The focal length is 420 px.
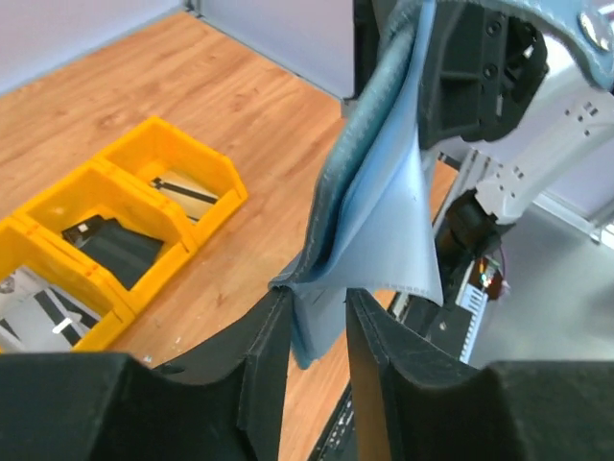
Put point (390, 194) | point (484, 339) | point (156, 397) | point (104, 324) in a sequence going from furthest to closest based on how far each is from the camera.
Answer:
point (484, 339) → point (104, 324) → point (390, 194) → point (156, 397)

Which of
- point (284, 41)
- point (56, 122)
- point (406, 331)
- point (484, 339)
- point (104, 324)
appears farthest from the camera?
point (284, 41)

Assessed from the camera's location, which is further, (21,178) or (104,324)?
(21,178)

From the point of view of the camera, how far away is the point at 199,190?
651 mm

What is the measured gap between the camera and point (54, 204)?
522 millimetres

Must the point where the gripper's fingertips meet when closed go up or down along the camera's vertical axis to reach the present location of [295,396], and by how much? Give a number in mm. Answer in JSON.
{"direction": "down", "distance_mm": 187}

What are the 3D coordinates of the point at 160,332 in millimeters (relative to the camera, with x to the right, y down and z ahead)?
(-184, 129, 523)

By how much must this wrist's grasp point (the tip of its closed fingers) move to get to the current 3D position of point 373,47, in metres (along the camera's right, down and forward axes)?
(0.030, -0.109, 0.051)

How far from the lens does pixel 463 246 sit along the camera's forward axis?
62.0 centimetres

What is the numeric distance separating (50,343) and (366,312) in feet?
1.60

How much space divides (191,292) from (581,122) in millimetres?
521

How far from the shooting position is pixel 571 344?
0.66 meters

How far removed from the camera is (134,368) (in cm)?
3.5

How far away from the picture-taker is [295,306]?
137 millimetres

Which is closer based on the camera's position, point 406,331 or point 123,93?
point 406,331

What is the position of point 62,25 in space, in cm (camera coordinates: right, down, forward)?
(-42.6, -35.8, 72.8)

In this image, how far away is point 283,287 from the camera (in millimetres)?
131

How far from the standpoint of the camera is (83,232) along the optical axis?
0.56 meters

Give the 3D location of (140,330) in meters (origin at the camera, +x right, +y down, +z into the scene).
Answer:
(-0.207, 0.125, 0.518)

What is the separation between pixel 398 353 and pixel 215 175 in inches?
22.77

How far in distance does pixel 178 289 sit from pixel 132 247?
87mm

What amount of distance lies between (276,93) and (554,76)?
601 mm

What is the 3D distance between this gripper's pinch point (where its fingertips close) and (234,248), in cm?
48.0

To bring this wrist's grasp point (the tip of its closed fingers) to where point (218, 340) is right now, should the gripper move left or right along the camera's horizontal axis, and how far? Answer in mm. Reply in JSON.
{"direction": "left", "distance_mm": 21}

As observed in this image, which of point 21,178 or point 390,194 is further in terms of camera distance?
point 21,178

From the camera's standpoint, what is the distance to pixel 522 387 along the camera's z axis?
3.2cm

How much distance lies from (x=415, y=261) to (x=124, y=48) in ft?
2.85
